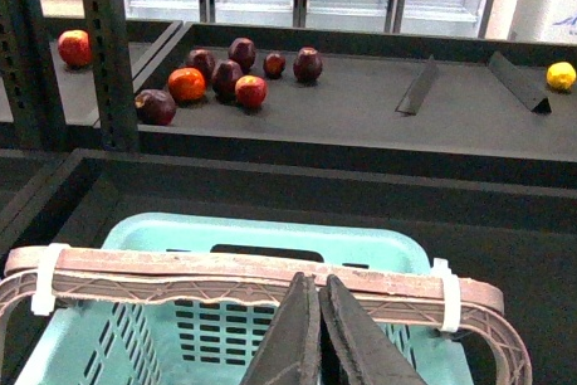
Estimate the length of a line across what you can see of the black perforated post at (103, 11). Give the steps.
Actual span ≈ 5.3 cm
Edge pixels: (86, 14), (124, 9)
Span in the image = √((124 - 86)² + (14 - 9)²) = 38 px
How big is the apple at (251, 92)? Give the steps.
Actual span ≈ 7.5 cm
Edge pixels: (251, 76), (251, 108)
Span in the image = 108 - 76 = 32 px
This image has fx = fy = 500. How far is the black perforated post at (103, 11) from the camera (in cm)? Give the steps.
Distance from the camera = focal length · actual span / span in the image = 500 · 5.3 / 38 = 69.7 cm
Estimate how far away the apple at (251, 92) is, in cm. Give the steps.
Distance from the camera = focal length · actual span / span in the image = 500 · 7.5 / 32 = 117.2 cm
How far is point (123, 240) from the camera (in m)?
0.444
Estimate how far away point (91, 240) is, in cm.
72.2
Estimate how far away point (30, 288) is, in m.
0.254
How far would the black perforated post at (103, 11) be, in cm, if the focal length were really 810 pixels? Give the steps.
Distance from the camera = focal length · actual span / span in the image = 810 · 5.3 / 38 = 113.0 cm
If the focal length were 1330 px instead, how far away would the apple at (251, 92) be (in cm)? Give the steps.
Distance from the camera = focal length · actual span / span in the image = 1330 · 7.5 / 32 = 311.7 cm
